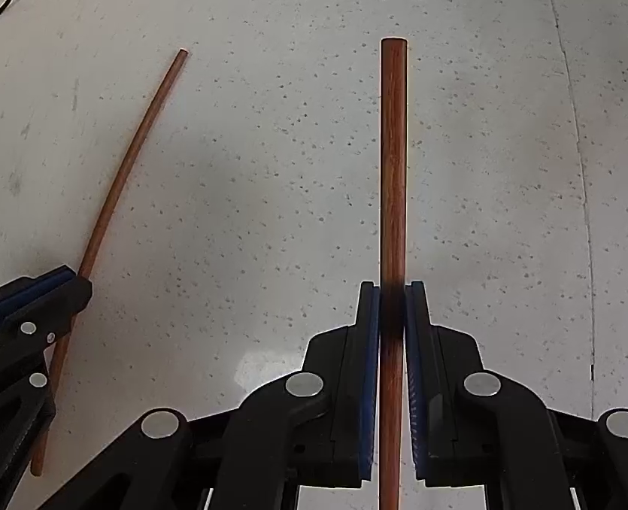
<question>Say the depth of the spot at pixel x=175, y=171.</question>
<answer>The camera is 0.206 metres from the spot at pixel x=175, y=171.</answer>
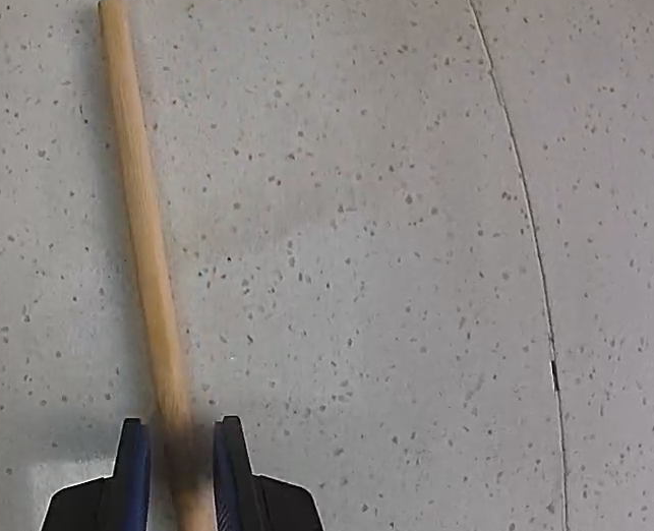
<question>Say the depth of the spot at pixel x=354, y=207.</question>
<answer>The camera is 0.137 metres from the spot at pixel x=354, y=207.</answer>
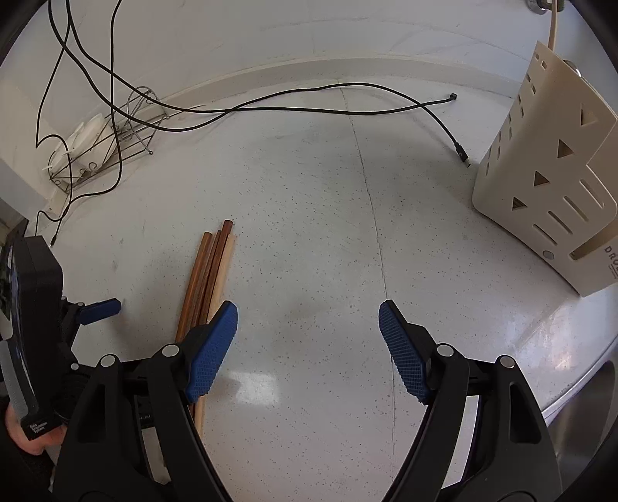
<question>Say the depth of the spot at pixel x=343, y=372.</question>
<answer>The camera is 0.154 metres from the spot at pixel x=343, y=372.</answer>
